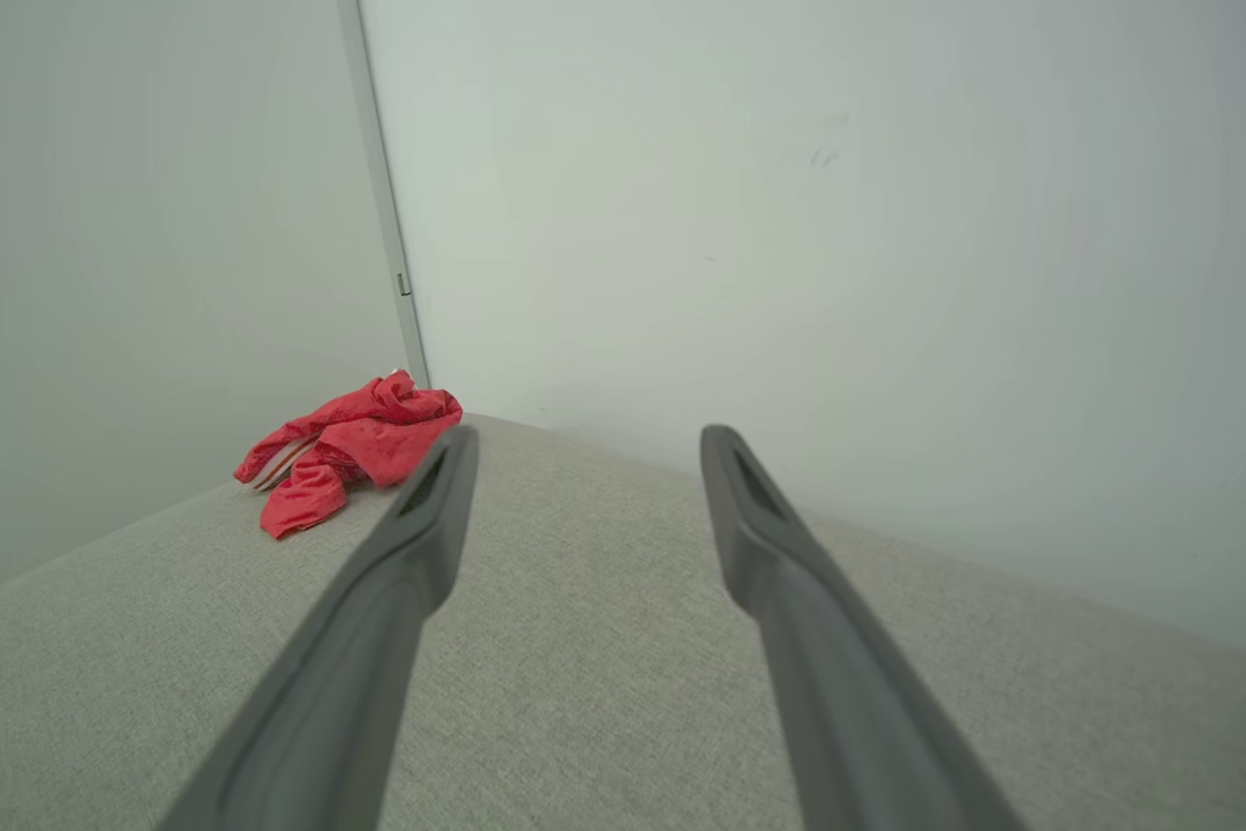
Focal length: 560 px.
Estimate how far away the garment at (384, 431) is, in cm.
47.7
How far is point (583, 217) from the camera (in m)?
0.664
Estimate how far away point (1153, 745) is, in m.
0.225
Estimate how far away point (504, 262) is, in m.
0.772
